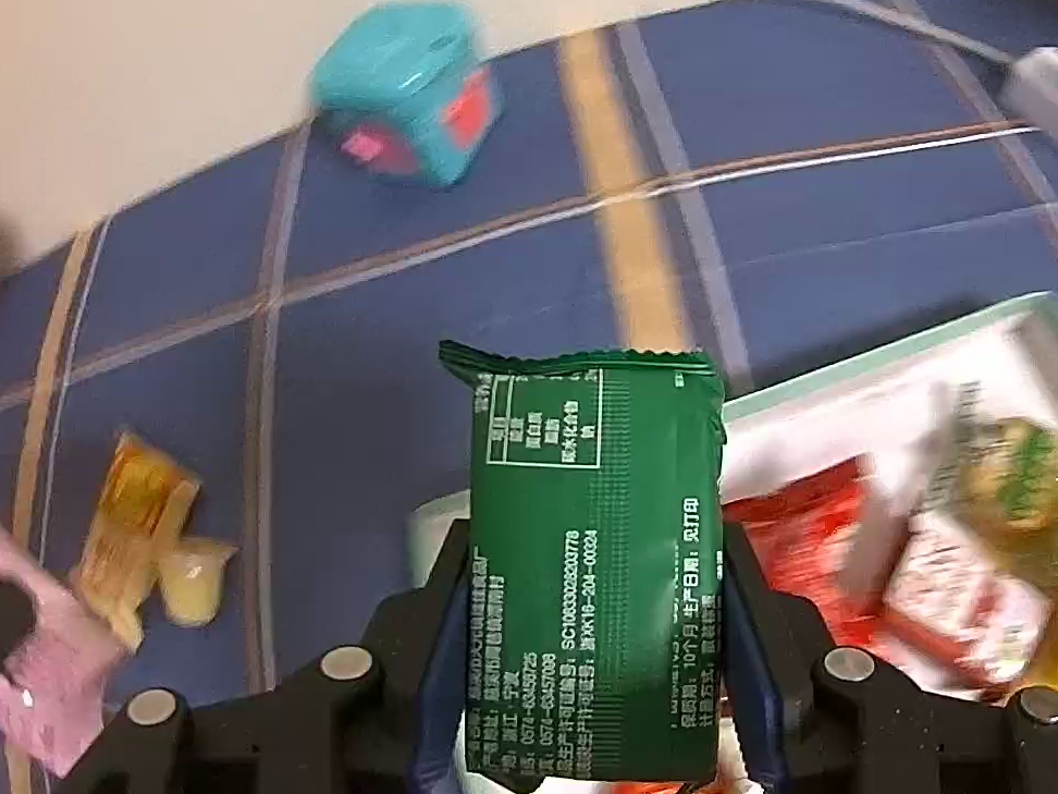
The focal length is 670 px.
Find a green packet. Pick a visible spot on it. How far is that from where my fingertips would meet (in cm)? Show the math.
Where the fingertips would meet: at (594, 544), depth ≈ 12.9 cm
Green packet: at (598, 451), depth ≈ 10.4 cm
Forward = object depth − fingertip depth = 10.4 − 12.9 = -2.5 cm
Right of the fingertips ≈ 0.0 cm
Down from the fingertips ≈ -2.2 cm
Distance = √(forward² + right² + down²) = √((-2.5)² + 0.0² + (-2.2)²) = 3.3 cm
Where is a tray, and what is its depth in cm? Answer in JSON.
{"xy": [882, 402], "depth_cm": 26.8}
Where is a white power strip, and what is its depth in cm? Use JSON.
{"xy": [1052, 93], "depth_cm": 30.1}
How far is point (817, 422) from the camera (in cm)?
27.0
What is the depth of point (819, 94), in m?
0.358
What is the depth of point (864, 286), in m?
0.296
